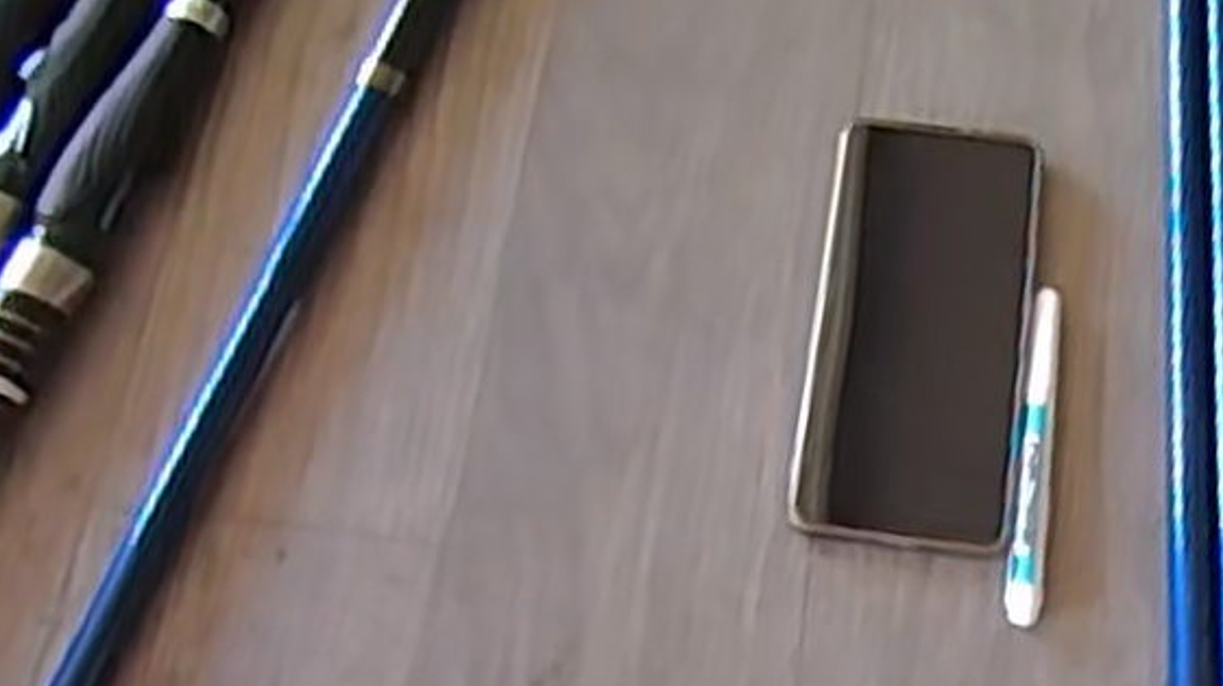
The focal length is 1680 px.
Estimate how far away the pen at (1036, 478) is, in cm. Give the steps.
Edge pixels: (1047, 285), (1021, 628)
True size parallel to the image plane: about 11.9 cm
Size in the image = sqrt((1047 - 1021)^2 + (628 - 285)^2) = 344 px
Depth = focal length * true size / size in the image = 1680 * 11.9 / 344 = 58.1 cm
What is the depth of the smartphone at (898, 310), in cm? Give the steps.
Edge pixels: (947, 127), (892, 544)
True size parallel to the image plane: about 15.1 cm
Size in the image = sqrt((947 - 892)^2 + (544 - 127)^2) = 421 px
Depth = focal length * true size / size in the image = 1680 * 15.1 / 421 = 60.3 cm
